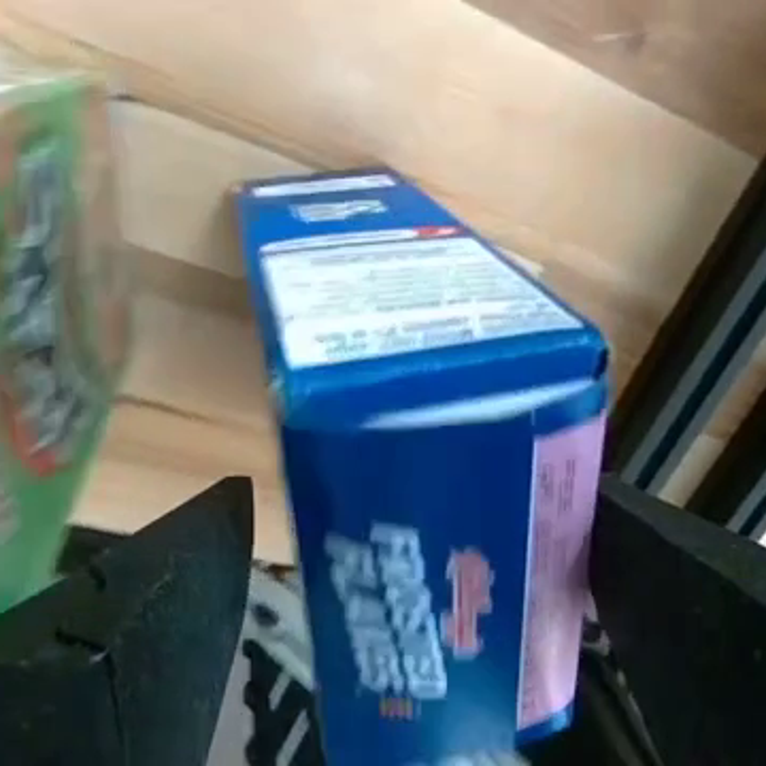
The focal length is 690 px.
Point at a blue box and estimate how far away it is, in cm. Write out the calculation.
Pixel: (418, 426)
Opposite edges: (286, 482), (604, 430)
Apparent span = sqrt((604 - 286)^2 + (482 - 430)^2) = 322 px
Real span: about 3.9 cm
Distance = focal length * real span / apparent span = 690 * 3.9 / 322 = 8.4 cm
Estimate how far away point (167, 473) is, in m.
0.219
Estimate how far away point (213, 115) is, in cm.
17.2
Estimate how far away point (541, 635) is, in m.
0.097
